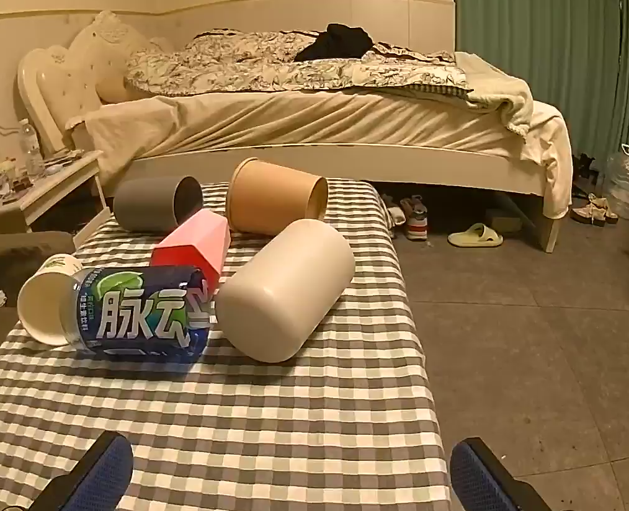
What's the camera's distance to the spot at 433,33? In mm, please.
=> 2325
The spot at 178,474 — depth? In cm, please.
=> 18.8
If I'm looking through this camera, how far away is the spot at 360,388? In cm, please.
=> 24.6
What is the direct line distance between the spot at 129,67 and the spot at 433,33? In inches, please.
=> 79.2
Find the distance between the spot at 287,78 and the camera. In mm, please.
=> 1284
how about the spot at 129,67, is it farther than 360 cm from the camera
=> No.
